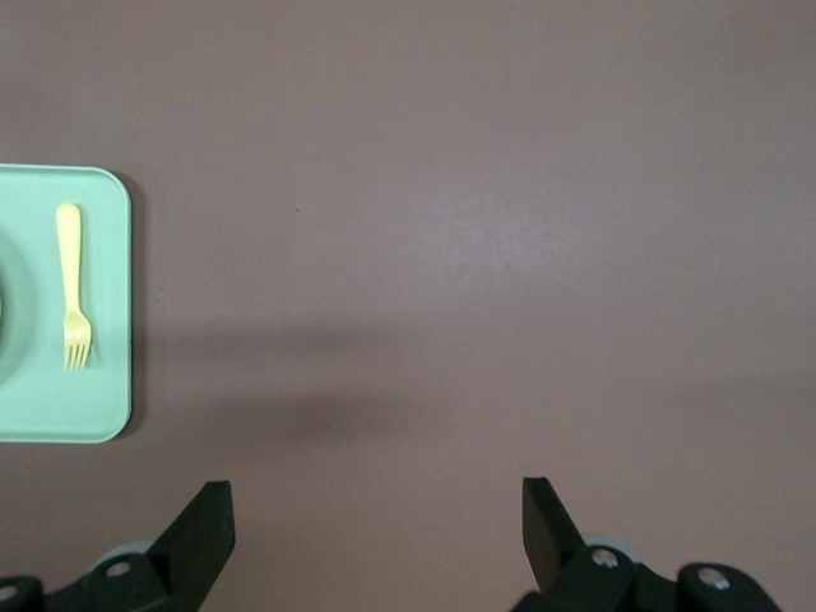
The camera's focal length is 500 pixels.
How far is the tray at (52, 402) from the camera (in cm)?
48.9
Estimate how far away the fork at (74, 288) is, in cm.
48.5
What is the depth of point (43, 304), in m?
0.476
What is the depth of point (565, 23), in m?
0.476
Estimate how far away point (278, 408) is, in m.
0.491
